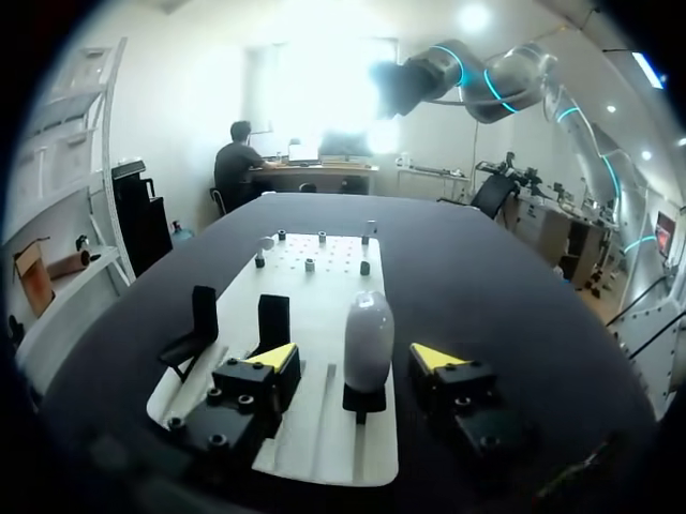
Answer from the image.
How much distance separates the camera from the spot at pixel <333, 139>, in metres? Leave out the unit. 2.251
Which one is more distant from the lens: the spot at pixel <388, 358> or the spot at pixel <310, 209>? spot at pixel <310, 209>
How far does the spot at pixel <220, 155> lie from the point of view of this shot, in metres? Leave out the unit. 1.616
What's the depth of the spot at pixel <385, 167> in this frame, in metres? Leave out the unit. 2.569
